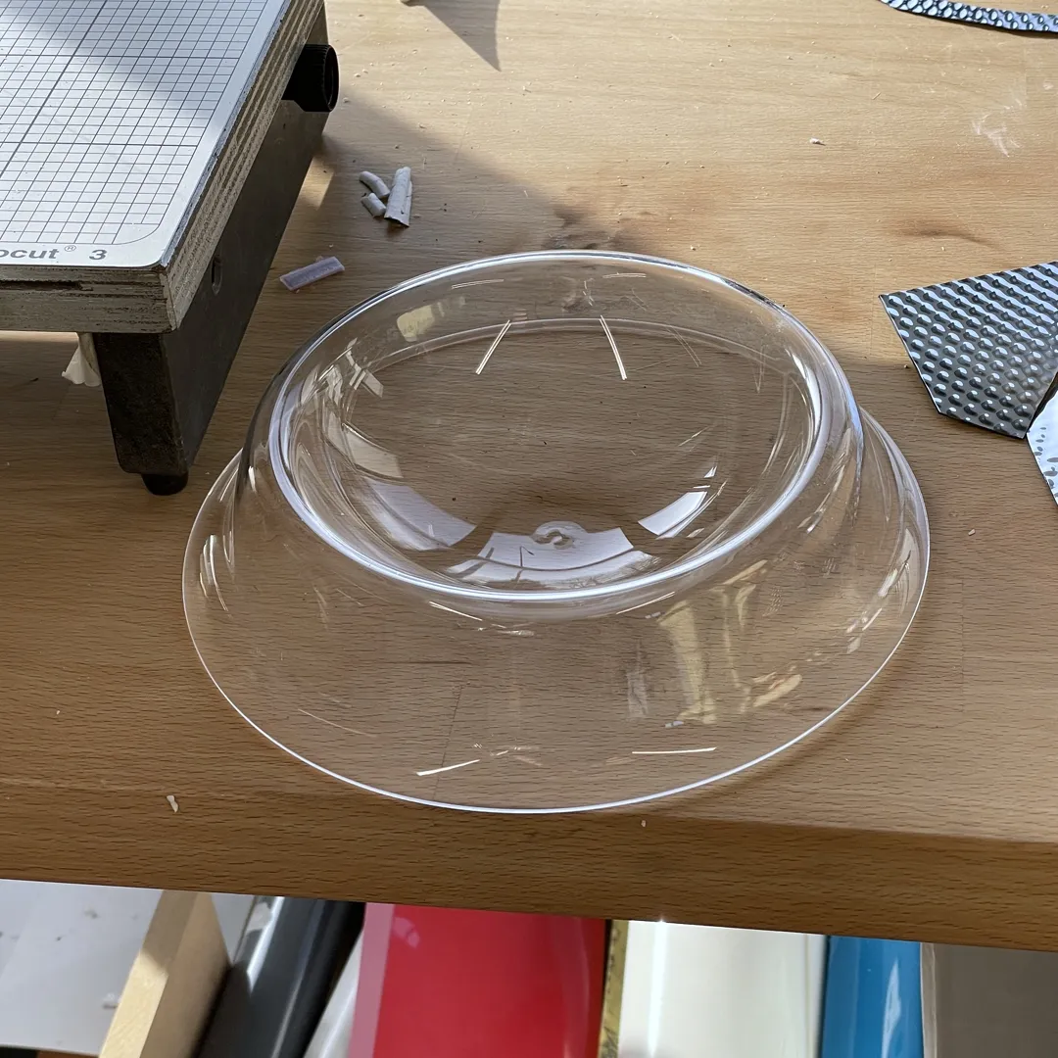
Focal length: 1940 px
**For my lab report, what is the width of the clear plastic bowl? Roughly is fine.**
Best guess: 277mm.

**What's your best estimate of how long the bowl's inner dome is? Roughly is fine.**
About 214mm, I think.

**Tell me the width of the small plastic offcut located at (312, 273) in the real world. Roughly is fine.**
Roughly 8mm.

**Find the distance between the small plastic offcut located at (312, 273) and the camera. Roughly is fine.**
I'd say 863mm.

